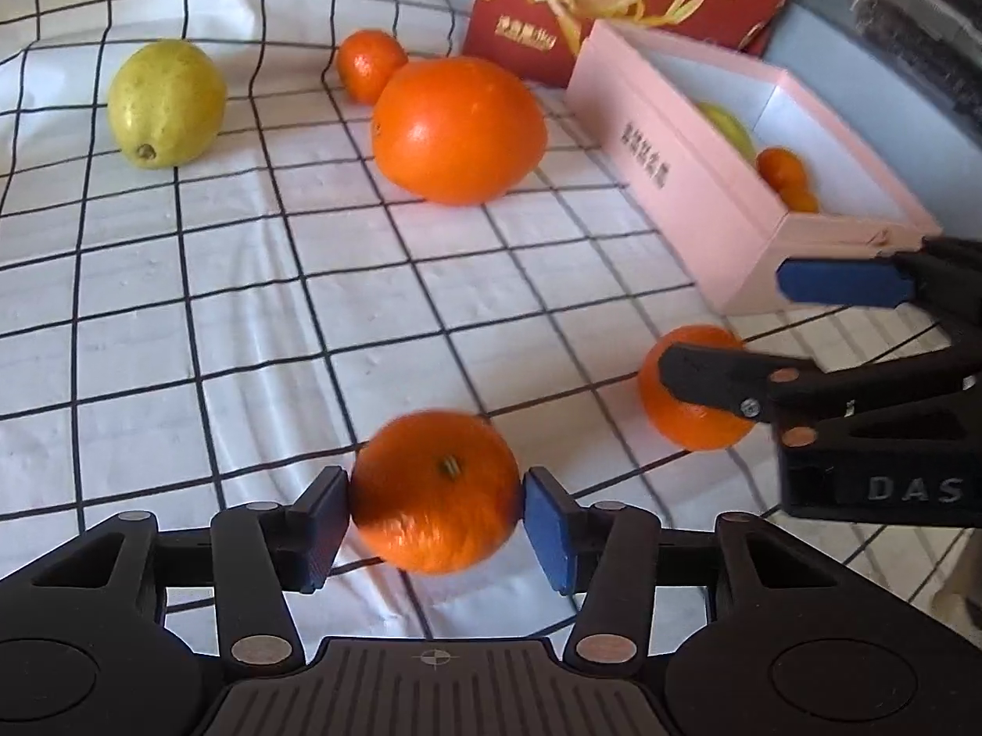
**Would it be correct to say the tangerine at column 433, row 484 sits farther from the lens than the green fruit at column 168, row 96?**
no

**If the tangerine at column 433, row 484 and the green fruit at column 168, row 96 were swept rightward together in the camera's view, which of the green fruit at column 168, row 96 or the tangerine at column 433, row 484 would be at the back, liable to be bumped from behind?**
the green fruit

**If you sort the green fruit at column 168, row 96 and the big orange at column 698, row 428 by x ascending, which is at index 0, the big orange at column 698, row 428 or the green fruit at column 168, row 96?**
the green fruit

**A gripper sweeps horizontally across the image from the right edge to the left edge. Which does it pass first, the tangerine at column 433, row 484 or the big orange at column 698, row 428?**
the big orange

